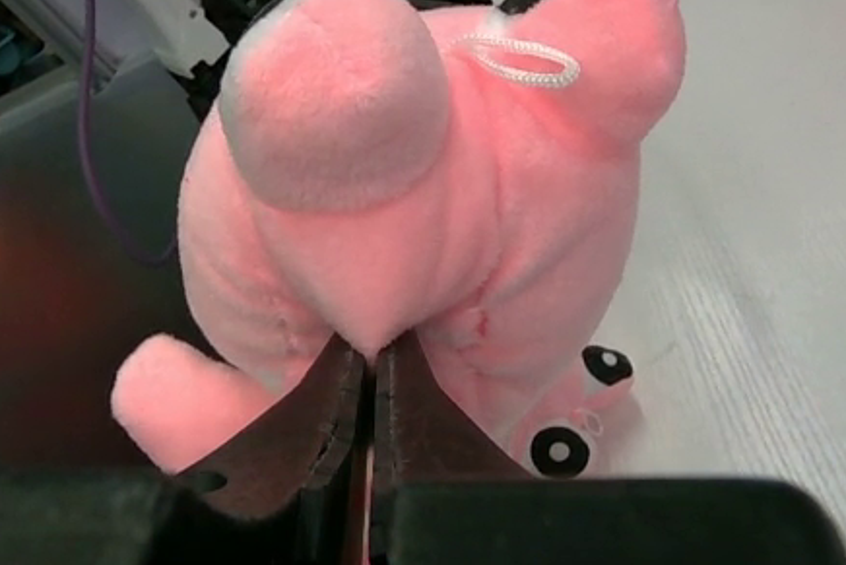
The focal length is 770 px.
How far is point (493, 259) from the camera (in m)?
0.140
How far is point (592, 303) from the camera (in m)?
0.155
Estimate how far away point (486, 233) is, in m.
0.137
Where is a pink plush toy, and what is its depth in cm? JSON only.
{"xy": [398, 171], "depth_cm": 12.6}
